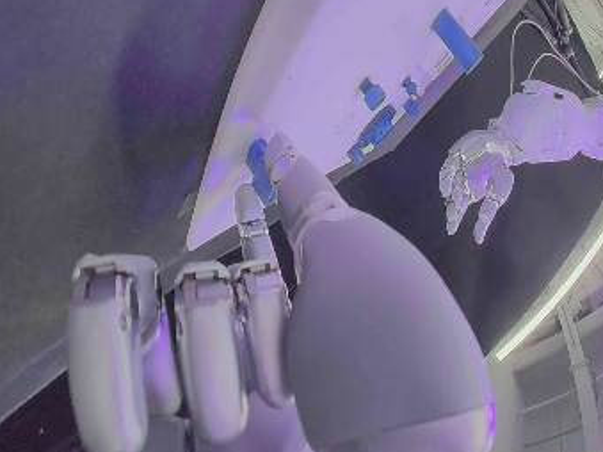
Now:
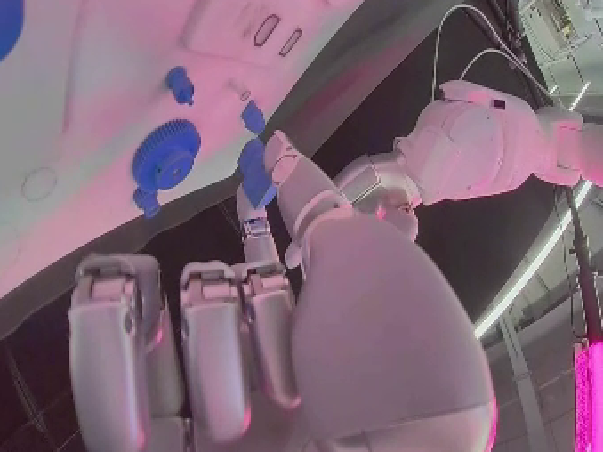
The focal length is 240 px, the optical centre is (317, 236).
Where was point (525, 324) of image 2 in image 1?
[583, 315]
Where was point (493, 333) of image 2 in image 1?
[552, 324]
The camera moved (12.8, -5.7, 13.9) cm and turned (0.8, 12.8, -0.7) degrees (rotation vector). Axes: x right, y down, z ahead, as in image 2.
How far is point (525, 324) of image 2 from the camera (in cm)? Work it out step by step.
Match in image 1: (583, 315)
Lens distortion: too large to triangulate
Estimated depth ≈ 229.8 cm
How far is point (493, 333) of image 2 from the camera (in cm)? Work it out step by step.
Match in image 1: (552, 324)
Lens distortion: too large to triangulate
Estimated depth ≈ 236.0 cm
